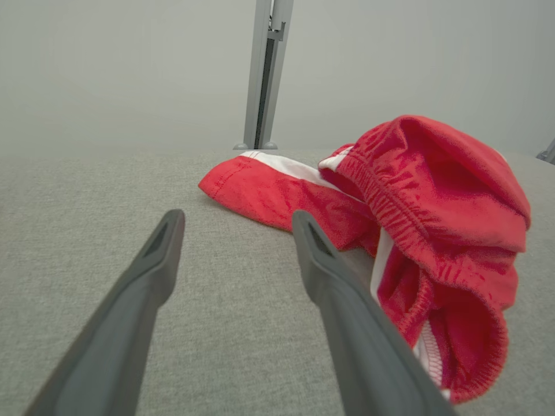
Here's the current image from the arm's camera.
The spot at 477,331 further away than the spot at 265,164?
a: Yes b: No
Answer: b: No
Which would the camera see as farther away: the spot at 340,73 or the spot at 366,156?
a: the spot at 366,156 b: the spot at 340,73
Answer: b: the spot at 340,73
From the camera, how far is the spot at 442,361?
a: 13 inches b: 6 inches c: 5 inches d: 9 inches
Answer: b: 6 inches
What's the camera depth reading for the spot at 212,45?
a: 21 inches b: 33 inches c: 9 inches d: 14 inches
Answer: a: 21 inches
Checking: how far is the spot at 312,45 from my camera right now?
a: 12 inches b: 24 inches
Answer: b: 24 inches
